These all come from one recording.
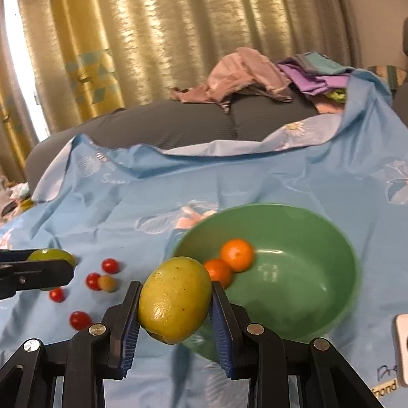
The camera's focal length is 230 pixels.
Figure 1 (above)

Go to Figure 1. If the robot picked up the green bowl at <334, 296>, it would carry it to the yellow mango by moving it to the left in the frame.
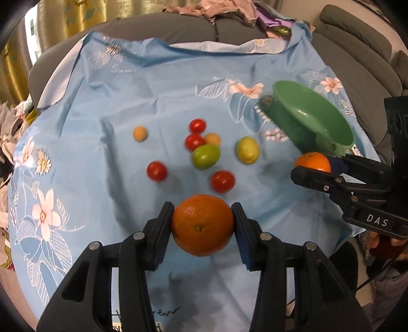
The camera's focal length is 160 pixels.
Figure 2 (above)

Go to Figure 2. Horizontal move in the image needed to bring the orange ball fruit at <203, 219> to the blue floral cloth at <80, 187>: left.
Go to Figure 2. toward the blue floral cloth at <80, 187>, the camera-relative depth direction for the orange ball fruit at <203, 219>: farther
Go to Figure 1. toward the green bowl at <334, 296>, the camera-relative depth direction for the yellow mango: farther
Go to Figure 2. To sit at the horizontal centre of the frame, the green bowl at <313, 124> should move left.
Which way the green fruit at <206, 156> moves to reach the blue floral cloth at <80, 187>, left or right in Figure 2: left.
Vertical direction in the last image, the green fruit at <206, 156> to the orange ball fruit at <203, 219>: down.
